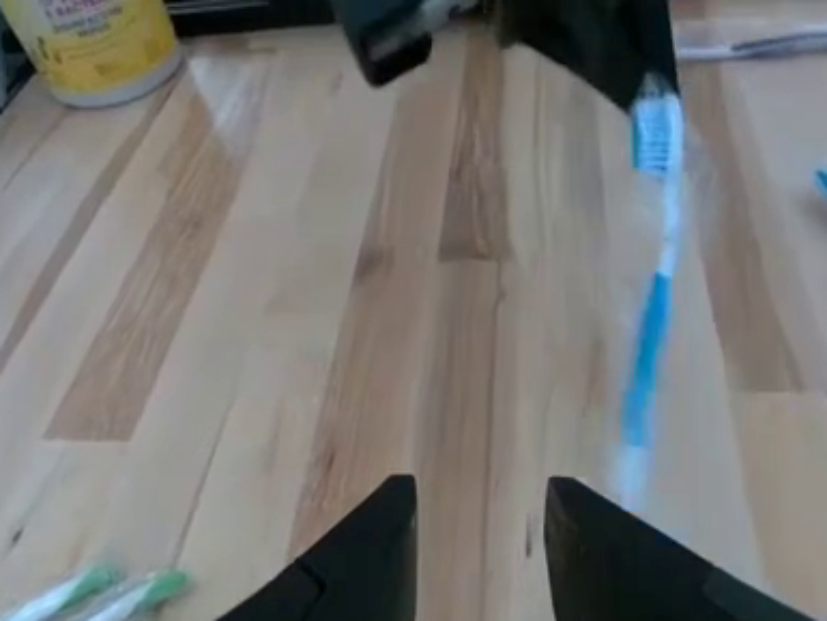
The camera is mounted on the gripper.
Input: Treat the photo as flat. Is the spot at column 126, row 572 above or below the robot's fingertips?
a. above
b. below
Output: b. below
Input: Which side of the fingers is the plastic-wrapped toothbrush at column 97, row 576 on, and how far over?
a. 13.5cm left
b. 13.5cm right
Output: a. 13.5cm left
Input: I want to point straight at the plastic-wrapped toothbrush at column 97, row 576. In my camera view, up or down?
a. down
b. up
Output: a. down
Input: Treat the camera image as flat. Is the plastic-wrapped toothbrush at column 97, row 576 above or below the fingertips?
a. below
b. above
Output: a. below
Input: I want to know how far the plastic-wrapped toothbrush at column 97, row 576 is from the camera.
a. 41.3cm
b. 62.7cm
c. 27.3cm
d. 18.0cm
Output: c. 27.3cm
